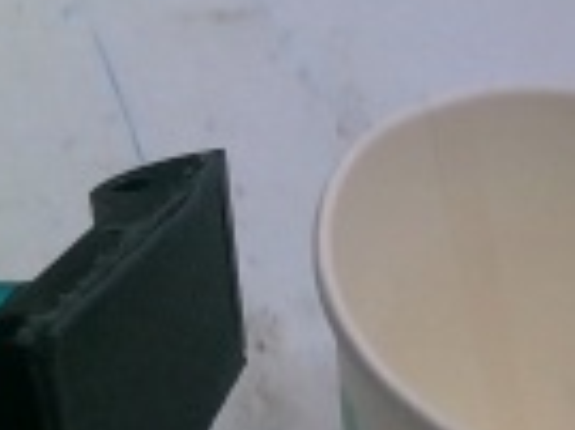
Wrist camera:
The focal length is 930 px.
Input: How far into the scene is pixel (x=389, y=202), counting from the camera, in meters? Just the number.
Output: 0.117
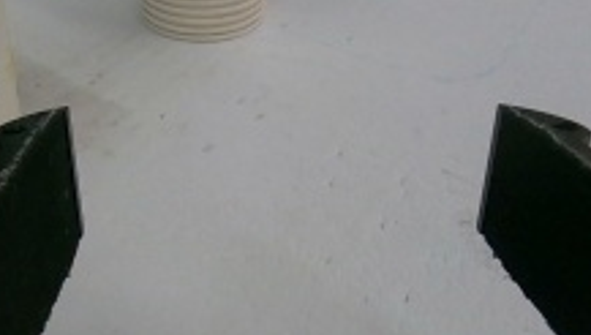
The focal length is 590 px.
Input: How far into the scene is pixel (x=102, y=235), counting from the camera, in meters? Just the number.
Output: 0.209
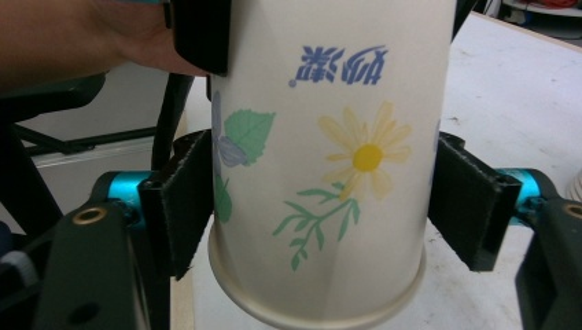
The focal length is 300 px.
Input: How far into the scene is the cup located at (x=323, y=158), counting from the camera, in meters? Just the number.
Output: 0.069
